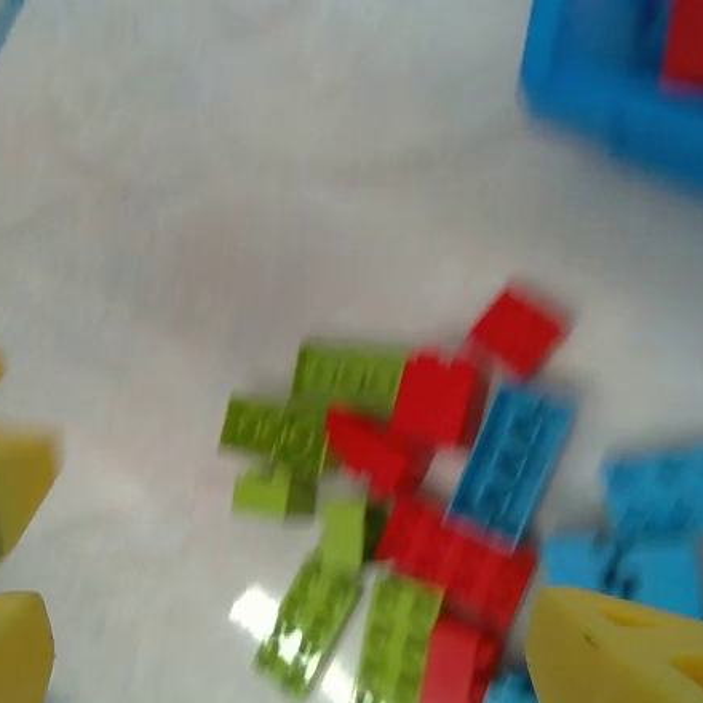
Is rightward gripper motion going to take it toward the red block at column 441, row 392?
Yes

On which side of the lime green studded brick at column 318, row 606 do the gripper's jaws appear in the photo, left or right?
left

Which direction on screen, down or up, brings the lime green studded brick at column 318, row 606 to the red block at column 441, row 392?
up

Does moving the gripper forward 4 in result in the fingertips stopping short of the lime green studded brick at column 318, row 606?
Yes

